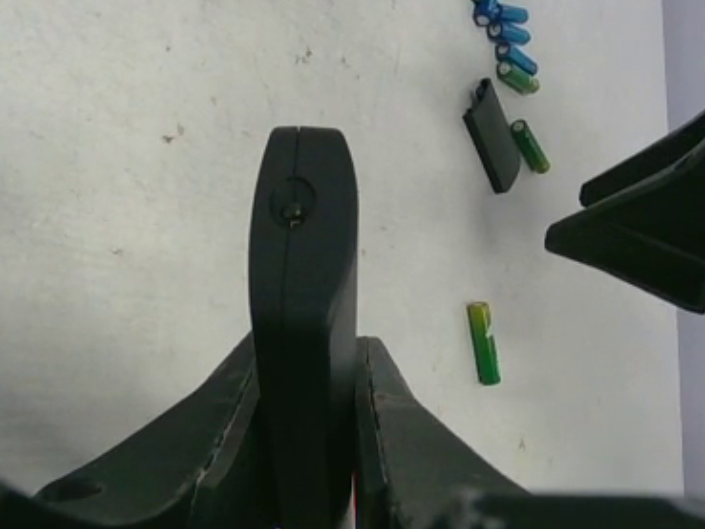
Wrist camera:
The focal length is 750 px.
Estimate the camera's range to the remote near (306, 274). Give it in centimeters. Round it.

I'd say 9 centimeters.

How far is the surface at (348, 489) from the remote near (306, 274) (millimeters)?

About 48 millimeters.

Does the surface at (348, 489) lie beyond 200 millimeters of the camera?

No

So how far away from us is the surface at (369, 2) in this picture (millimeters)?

It's roughly 331 millimeters from the lens.

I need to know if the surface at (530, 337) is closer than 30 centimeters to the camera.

No

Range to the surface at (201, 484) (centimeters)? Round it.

It's roughly 8 centimeters from the lens.

